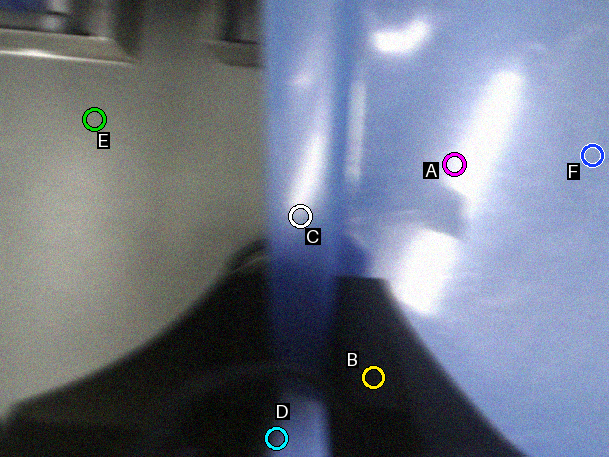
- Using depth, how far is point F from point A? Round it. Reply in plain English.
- Best guess: 0.04 m.
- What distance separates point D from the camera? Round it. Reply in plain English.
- Roughly 0.09 m.
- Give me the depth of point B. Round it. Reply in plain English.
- About 0.07 m from the camera.
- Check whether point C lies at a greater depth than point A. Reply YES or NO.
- NO.
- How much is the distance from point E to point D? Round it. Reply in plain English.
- roughly 0.96 m
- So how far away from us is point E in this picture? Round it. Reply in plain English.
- The camera is 0.94 m from point E.
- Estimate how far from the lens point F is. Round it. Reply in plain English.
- The camera is 0.13 m from point F.
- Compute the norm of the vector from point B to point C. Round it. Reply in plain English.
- Approximately 0.04 m.
